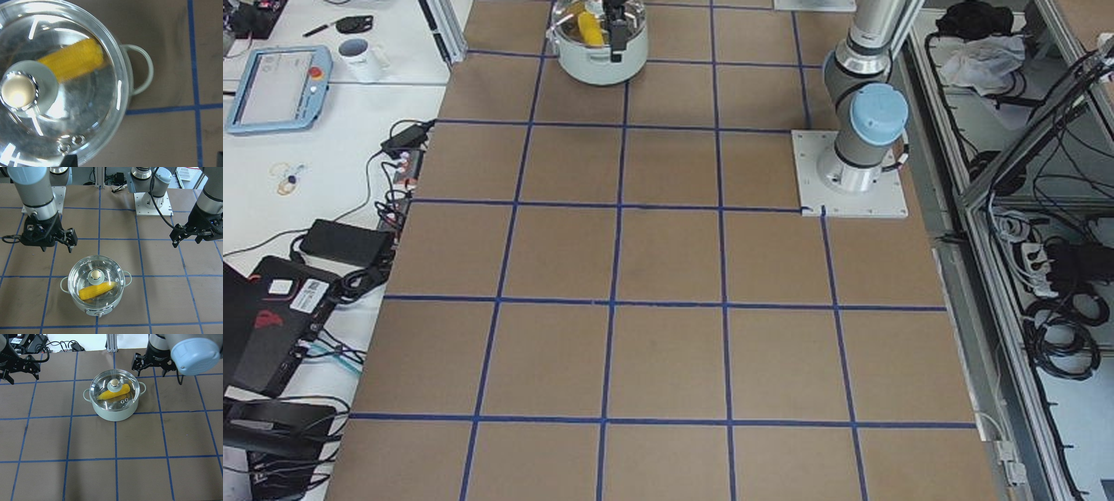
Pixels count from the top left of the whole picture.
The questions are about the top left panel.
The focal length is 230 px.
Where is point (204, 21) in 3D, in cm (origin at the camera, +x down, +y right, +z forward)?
(-11.5, 17.2, 40.7)

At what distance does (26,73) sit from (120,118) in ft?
0.419

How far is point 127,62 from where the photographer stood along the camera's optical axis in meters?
0.309

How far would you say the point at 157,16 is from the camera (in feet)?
1.368

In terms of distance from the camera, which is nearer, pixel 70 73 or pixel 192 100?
pixel 70 73

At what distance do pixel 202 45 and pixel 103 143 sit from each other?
0.843 feet

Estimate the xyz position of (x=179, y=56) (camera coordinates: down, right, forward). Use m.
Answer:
(-0.051, 0.127, 0.417)

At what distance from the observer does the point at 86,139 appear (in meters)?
0.337

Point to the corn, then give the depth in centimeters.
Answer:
(74, 59), 34.5 centimeters

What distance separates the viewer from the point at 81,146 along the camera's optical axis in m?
0.327

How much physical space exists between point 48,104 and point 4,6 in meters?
0.152

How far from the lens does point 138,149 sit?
436 mm

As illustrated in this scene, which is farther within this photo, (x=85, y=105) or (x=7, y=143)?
(x=85, y=105)

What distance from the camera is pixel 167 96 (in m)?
0.424

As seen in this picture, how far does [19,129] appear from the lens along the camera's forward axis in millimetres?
381

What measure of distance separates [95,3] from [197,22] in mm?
195

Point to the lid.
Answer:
(93, 118)

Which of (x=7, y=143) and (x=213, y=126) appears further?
(x=213, y=126)

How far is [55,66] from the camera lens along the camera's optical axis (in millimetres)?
352
